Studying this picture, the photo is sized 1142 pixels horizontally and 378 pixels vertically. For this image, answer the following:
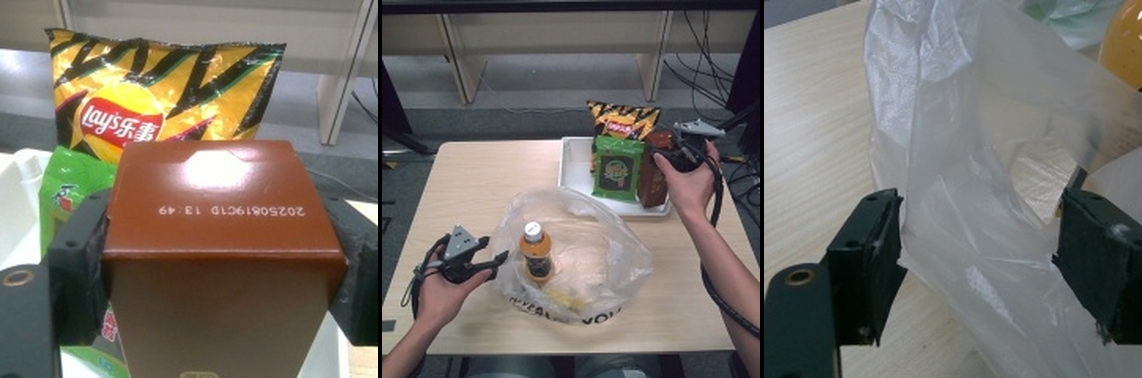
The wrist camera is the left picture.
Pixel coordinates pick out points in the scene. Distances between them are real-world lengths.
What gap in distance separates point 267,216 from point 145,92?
148 mm

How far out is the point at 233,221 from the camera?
0.265ft

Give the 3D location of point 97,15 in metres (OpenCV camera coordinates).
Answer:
(-0.384, -0.724, 1.409)

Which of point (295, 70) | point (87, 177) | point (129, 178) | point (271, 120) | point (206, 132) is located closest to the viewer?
point (129, 178)

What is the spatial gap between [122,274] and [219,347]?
0.125ft

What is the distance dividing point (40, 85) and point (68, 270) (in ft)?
7.516

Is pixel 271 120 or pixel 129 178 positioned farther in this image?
pixel 271 120

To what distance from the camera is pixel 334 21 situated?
48.40 inches

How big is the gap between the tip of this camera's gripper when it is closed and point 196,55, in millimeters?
115

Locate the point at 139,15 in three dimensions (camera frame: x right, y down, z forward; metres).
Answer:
(-0.200, -0.700, 1.368)

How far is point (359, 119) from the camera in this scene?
1705 mm

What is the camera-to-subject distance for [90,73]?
0.223m

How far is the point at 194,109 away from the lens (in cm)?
19.4

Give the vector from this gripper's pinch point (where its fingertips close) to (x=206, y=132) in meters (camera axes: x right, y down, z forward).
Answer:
(0.004, -0.037, 0.076)

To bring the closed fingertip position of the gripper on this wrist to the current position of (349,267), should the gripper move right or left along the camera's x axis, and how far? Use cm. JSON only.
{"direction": "right", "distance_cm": 2.9}

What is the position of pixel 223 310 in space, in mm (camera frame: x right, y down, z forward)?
(8, 30, 84)

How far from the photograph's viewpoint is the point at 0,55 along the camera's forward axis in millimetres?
2427

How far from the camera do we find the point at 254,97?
0.177 m

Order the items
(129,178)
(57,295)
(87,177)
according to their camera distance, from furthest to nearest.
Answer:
(87,177) → (129,178) → (57,295)

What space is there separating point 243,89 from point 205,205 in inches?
4.48

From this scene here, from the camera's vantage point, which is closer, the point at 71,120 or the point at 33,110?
the point at 71,120

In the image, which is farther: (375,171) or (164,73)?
(375,171)

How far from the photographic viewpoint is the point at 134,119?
0.673 ft

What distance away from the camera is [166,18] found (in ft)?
4.445

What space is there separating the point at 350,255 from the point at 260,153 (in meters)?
0.042

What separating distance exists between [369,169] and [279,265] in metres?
1.536

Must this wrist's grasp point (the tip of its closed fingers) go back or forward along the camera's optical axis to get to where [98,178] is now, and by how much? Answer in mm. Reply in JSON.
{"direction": "forward", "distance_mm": 101}
